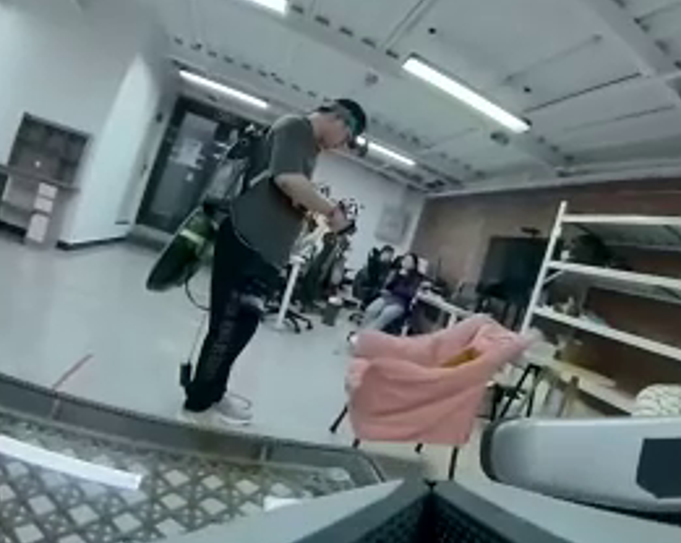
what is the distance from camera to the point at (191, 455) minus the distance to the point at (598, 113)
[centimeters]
-249cm, approximately.
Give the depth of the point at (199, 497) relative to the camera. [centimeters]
Around 41cm.
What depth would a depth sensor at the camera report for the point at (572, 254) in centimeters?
297cm.
